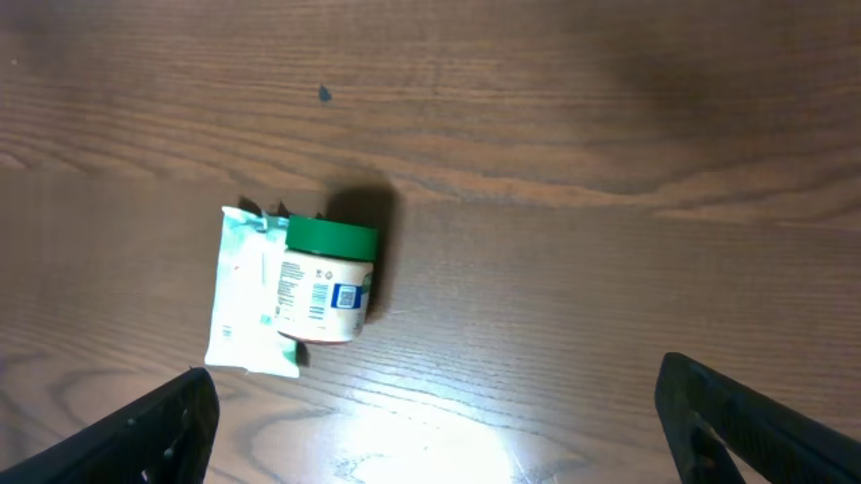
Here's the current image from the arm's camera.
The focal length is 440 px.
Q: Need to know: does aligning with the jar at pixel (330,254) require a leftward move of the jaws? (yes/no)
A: Yes.
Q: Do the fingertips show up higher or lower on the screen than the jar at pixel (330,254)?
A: Lower.
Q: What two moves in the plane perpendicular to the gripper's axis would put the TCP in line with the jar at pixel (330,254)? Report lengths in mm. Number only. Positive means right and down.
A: (-67, 61)
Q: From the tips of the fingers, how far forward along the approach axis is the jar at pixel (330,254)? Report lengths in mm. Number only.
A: 193
